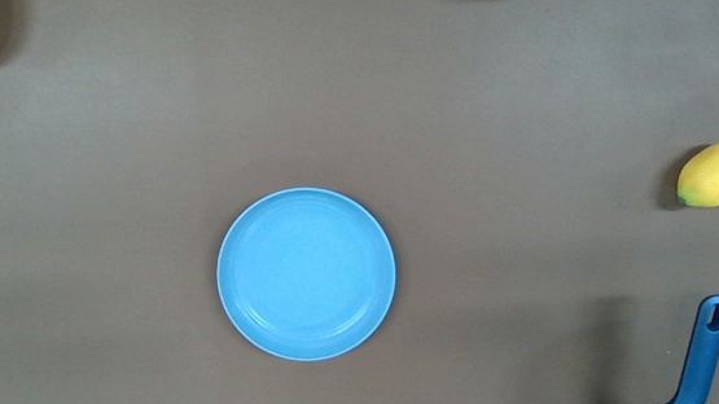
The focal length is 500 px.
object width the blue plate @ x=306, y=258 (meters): 0.199
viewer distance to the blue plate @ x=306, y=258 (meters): 0.573
